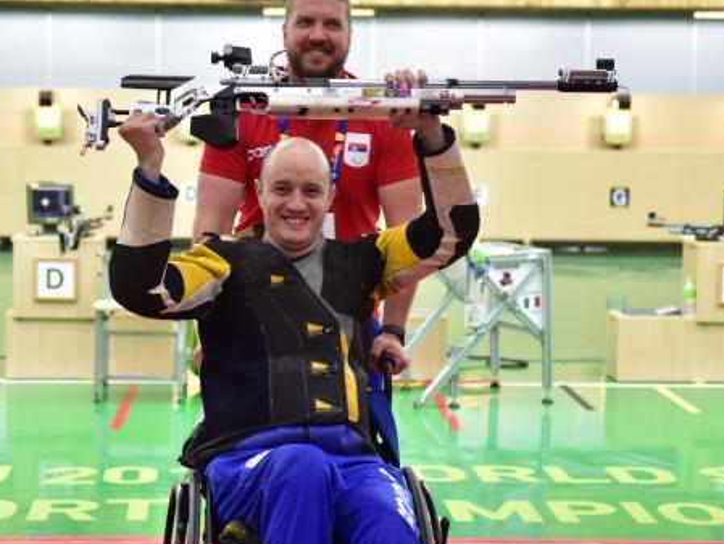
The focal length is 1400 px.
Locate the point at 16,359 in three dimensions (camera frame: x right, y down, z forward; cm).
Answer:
(-199, 50, 798)

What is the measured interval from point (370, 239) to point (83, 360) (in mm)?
5111

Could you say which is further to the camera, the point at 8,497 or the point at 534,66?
the point at 534,66

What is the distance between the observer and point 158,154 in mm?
2869

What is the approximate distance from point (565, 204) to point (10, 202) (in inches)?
259

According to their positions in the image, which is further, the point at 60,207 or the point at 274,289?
the point at 60,207

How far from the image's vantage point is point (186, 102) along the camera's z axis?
301 cm

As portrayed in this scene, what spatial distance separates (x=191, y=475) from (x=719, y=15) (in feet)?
51.1

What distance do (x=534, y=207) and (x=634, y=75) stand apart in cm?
235

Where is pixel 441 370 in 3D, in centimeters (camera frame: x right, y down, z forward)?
(45, 56, 803)

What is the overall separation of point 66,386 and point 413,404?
1.96 metres

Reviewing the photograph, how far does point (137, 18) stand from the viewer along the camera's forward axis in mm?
17230

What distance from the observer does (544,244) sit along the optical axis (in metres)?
17.6

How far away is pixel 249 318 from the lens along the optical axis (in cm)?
305

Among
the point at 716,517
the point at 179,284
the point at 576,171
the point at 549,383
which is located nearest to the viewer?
the point at 179,284

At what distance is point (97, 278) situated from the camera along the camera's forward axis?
798 cm

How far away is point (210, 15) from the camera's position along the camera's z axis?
681 inches

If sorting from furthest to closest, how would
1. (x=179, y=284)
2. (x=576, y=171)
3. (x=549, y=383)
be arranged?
(x=576, y=171) > (x=549, y=383) > (x=179, y=284)

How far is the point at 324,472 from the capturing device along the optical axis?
2737 millimetres

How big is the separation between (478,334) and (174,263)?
455 centimetres

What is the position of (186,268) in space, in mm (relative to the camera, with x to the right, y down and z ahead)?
(-376, -7, 2984)

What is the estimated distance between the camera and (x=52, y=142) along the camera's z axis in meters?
16.9
